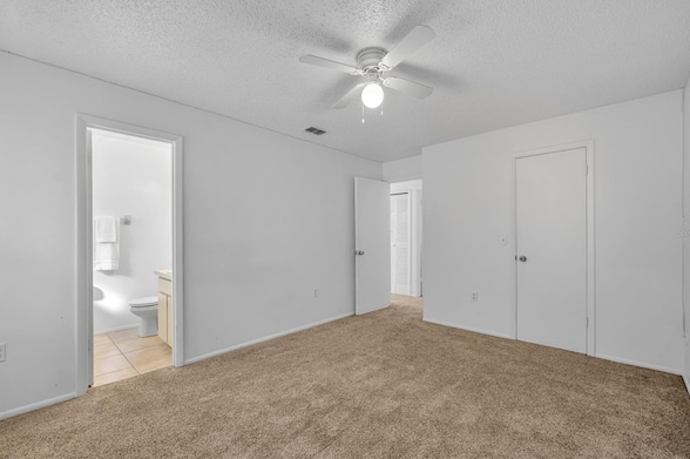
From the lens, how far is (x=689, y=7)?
1682mm

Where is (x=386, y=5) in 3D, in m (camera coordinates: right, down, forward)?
(0.21, -1.16, 1.66)

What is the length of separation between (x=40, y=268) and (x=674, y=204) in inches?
194

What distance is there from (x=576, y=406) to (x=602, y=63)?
7.81 feet

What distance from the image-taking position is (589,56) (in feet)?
7.06

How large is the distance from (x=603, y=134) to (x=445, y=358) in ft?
8.53

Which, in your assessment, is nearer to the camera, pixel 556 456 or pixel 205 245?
pixel 556 456

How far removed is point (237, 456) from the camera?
170 cm

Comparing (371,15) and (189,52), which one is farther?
(189,52)

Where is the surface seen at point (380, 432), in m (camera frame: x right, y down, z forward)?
(0.21, 1.22, 1.89)

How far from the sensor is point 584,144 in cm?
312

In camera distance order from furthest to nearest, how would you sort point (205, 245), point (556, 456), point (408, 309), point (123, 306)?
point (408, 309)
point (123, 306)
point (205, 245)
point (556, 456)

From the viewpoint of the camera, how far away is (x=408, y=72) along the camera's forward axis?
7.79 ft

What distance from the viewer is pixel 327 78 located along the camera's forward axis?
7.92 ft

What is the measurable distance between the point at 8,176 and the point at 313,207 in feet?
9.04

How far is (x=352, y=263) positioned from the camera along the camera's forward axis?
471cm

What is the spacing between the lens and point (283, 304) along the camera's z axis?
12.3ft

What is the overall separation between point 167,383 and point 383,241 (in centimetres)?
344

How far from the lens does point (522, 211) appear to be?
353 cm

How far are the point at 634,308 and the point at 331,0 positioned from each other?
11.4 ft

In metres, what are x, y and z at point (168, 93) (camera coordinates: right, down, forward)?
(-1.50, -1.16, 2.70)

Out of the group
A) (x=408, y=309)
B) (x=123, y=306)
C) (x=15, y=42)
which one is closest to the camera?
(x=15, y=42)

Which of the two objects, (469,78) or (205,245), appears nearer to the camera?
(469,78)
